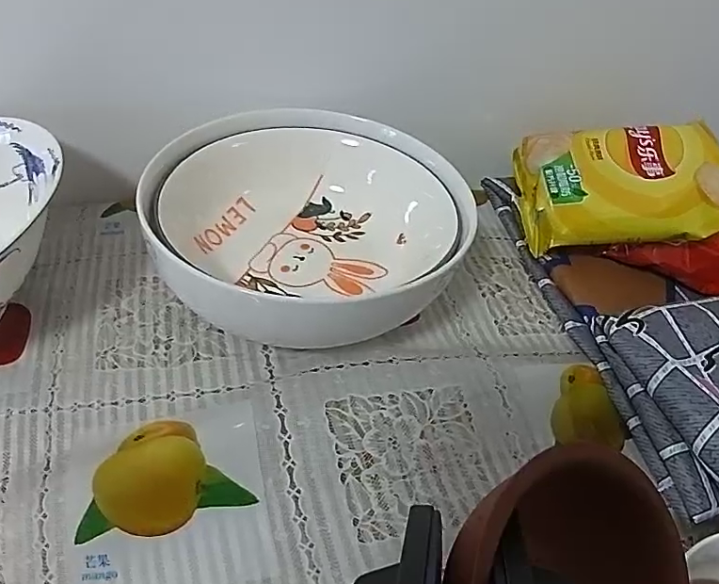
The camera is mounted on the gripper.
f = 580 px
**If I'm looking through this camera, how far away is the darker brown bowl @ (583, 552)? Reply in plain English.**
Measured from the camera, the darker brown bowl @ (583, 552) is 0.119 meters away.

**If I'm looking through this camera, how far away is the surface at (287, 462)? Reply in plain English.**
Measured from the camera, the surface at (287, 462) is 0.267 meters away.

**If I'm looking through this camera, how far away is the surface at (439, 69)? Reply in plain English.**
Measured from the camera, the surface at (439, 69) is 0.405 meters away.

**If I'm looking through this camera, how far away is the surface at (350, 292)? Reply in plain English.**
Measured from the camera, the surface at (350, 292) is 0.344 meters away.

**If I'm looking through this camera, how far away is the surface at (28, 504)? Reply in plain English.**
Measured from the camera, the surface at (28, 504) is 0.228 meters away.

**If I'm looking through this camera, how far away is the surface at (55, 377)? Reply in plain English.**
Measured from the camera, the surface at (55, 377) is 0.283 meters away.

